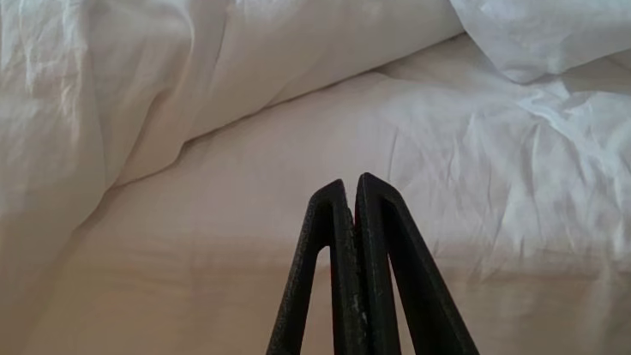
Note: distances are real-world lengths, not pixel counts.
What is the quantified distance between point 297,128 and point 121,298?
0.192 meters

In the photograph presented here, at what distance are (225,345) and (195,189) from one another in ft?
0.441

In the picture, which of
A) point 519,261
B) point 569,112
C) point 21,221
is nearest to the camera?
point 21,221

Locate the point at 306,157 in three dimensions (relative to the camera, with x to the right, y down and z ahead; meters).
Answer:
(-0.008, -0.015, 0.435)

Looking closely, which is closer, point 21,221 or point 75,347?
point 21,221

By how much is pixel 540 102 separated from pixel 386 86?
0.131 m

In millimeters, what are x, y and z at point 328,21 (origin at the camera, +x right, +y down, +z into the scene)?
(9, -120, 449)

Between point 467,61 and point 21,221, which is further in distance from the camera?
point 467,61

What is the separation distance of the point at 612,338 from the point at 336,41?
315 millimetres

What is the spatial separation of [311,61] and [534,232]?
0.695 feet

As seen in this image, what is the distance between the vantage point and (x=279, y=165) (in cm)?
43.1

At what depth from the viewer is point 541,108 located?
48.2 cm

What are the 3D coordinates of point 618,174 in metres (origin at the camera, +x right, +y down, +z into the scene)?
(0.226, -0.002, 0.428)

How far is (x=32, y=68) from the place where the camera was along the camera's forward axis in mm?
330

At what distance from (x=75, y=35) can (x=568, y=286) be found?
368 mm

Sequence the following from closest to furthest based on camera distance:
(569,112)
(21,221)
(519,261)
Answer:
(21,221)
(519,261)
(569,112)

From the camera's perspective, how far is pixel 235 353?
458 millimetres

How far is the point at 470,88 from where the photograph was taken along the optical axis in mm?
505

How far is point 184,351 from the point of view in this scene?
45.6 cm

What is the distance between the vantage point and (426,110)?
468mm

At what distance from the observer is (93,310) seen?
1.443 ft

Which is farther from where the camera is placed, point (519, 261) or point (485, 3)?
point (485, 3)

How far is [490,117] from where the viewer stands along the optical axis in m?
0.463
